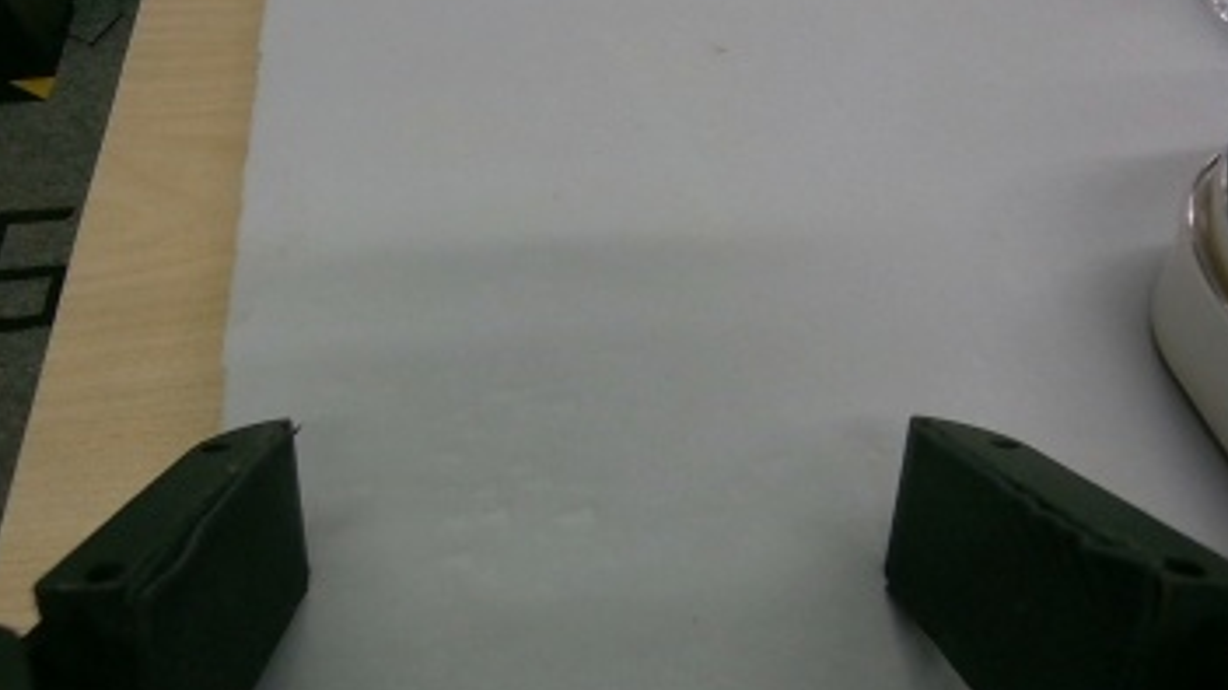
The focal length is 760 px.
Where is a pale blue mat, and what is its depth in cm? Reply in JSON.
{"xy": [638, 211], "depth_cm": 13.5}
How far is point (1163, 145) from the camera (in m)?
0.141
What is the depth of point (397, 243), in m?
0.132
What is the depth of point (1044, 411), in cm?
11.3
